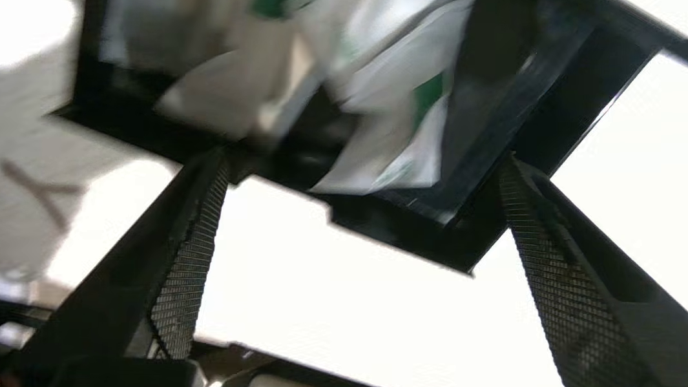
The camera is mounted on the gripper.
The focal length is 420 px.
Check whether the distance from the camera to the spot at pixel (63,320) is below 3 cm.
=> nope
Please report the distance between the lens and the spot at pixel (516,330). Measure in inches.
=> It's roughly 12.1 in from the lens.
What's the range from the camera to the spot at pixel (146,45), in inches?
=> The spot at pixel (146,45) sits about 7.3 in away.
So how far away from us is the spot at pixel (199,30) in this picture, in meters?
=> The spot at pixel (199,30) sits about 0.184 m away.
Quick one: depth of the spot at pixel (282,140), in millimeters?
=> That's 219 mm.
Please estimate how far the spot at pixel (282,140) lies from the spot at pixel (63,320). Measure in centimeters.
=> Close to 15.8 cm.
